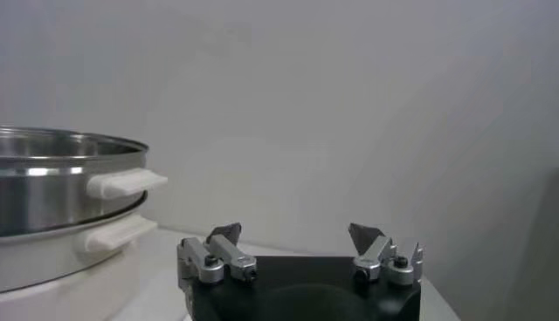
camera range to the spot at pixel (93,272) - 12.8 inches.
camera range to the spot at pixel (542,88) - 21.6 inches.
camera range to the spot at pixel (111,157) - 12.5 inches.
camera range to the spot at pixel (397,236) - 24.2 inches.
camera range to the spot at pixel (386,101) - 23.0 inches.
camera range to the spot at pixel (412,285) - 5.7 inches.
